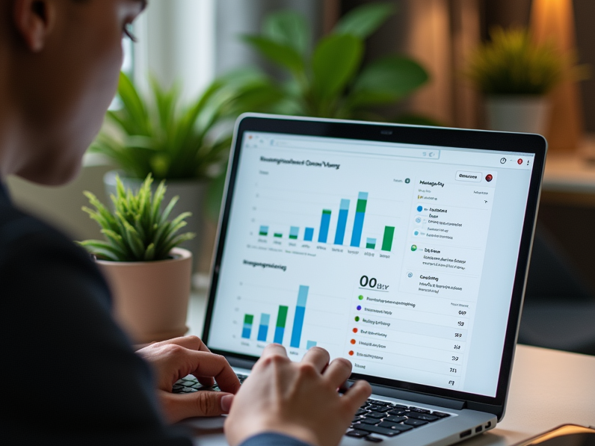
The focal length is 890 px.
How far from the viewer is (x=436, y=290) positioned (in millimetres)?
898

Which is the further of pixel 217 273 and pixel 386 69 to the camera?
pixel 386 69

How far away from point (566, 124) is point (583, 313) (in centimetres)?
78

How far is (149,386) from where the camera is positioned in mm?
518

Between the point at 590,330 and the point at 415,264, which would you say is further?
the point at 590,330

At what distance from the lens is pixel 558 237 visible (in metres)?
3.29

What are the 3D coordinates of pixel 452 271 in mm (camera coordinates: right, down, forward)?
(155, 49, 893)

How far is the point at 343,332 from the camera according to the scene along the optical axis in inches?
37.0

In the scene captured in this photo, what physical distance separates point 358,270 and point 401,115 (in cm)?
136

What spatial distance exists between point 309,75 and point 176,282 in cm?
123

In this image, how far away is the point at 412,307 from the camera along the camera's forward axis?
906 mm

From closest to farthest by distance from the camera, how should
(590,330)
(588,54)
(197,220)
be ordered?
1. (197,220)
2. (590,330)
3. (588,54)

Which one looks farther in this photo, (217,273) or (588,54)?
(588,54)

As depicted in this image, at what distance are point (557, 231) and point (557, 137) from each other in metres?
0.63

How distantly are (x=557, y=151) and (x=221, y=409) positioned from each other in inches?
84.0

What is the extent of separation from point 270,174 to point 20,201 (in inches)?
44.4

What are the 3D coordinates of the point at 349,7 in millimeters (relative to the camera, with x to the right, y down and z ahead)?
(159, -660, 2732)

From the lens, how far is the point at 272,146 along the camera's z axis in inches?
40.7

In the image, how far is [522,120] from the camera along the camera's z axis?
2567 millimetres

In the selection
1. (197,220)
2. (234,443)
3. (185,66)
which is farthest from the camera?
(185,66)

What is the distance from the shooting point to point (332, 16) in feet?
8.10

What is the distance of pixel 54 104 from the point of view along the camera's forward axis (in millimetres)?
614

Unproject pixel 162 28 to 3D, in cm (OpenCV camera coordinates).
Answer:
(-37, -54, 247)
